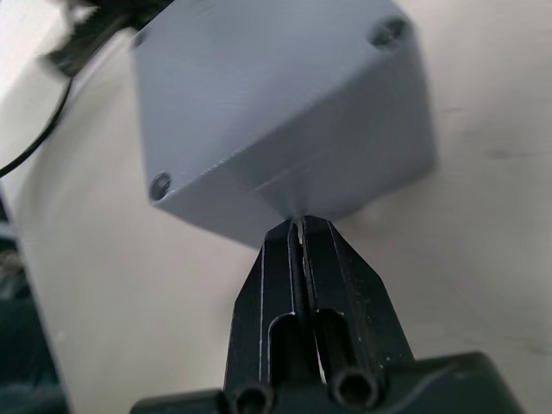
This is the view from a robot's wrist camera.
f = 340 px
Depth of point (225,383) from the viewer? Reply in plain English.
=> About 6.1 cm from the camera.
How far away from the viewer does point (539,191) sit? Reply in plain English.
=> It's 9.4 cm away.
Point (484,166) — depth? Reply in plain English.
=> The camera is 10.2 cm from point (484,166).
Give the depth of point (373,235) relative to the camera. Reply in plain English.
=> 10.6 cm from the camera.
